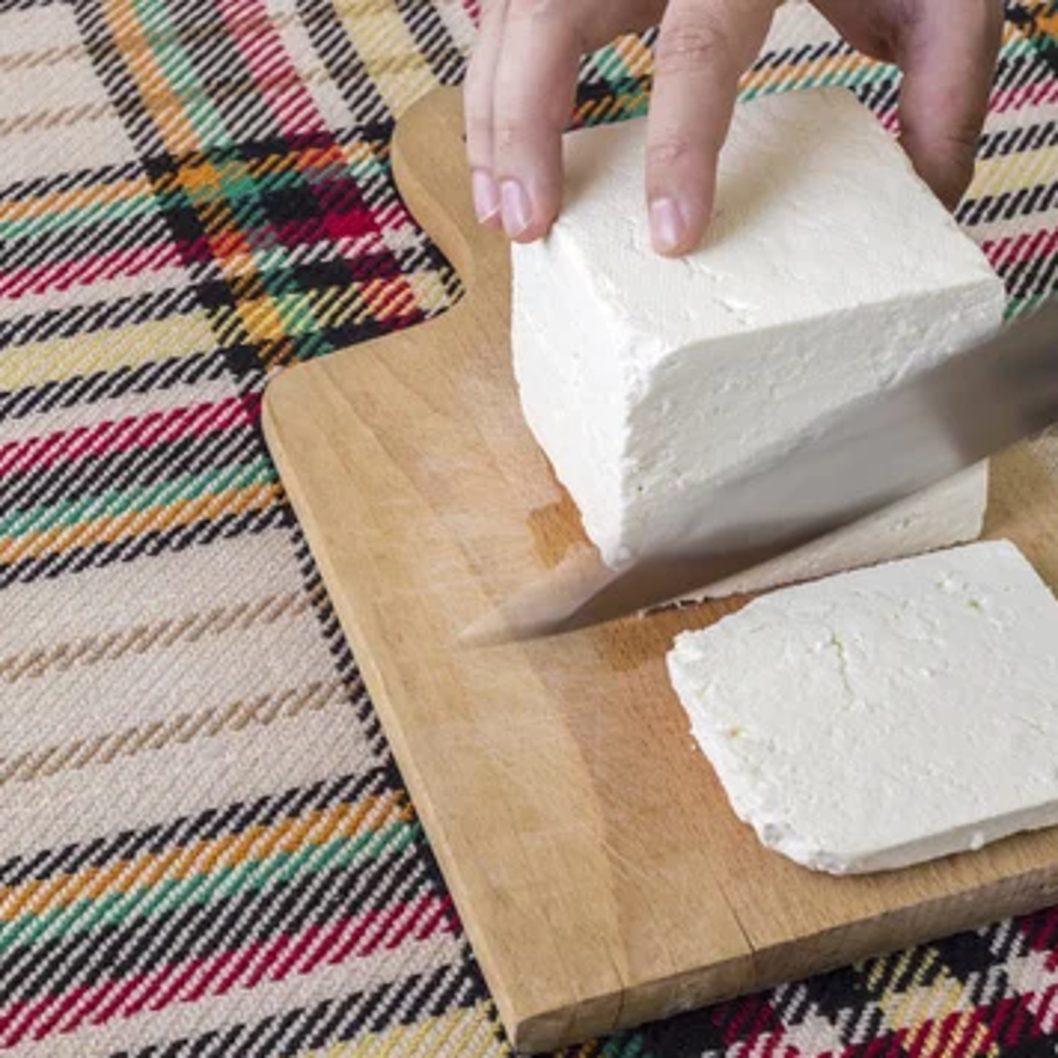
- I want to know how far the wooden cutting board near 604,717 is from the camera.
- 75.7 cm
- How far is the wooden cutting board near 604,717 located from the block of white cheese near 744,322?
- 10.2 cm
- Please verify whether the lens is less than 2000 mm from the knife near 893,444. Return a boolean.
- true
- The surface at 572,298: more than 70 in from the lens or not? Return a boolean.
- false
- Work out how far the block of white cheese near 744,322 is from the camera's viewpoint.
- 74.1 cm
